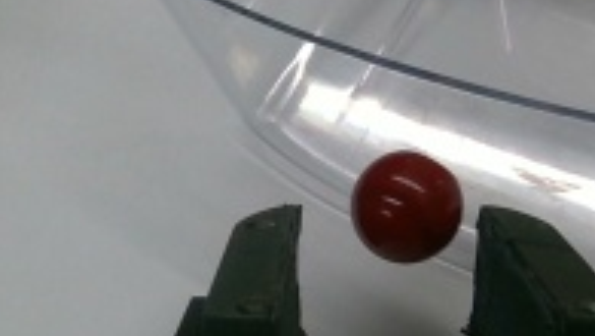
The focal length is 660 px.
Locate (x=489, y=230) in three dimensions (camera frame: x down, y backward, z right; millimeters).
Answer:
(9, -89, 27)

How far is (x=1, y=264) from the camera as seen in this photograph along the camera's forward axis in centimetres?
15.6

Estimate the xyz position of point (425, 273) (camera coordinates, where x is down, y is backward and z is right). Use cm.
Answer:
(2.1, -13.1, 2.6)

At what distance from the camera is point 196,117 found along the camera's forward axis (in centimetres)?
17.1

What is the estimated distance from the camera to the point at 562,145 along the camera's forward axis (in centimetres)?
14.2

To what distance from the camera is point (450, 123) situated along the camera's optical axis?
0.153 m

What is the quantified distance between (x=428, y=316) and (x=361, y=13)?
91 millimetres

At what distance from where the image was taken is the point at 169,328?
136mm

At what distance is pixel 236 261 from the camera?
8.2 centimetres

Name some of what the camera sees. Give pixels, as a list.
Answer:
- clear drawer (541,50)

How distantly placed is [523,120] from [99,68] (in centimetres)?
11.6

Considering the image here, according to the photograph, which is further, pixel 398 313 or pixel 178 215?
pixel 178 215

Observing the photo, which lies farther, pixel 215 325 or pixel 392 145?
pixel 392 145

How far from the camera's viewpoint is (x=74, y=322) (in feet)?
0.465

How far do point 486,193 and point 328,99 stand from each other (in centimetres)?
4.8

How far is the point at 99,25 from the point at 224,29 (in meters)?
0.041

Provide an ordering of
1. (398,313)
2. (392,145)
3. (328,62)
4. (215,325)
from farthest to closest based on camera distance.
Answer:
(328,62) → (392,145) → (398,313) → (215,325)

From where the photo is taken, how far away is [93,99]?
184mm
